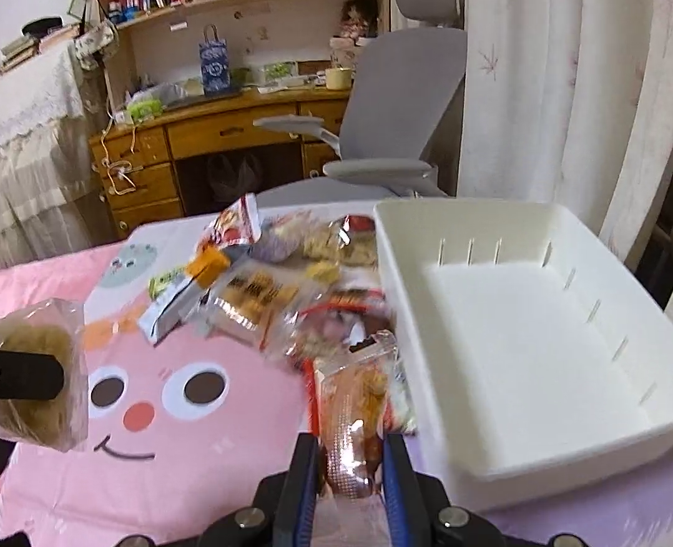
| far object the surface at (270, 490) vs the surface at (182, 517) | the surface at (182, 517) |
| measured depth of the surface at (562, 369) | 12.4 inches |
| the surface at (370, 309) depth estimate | 13.6 inches |
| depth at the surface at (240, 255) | 17.1 inches |
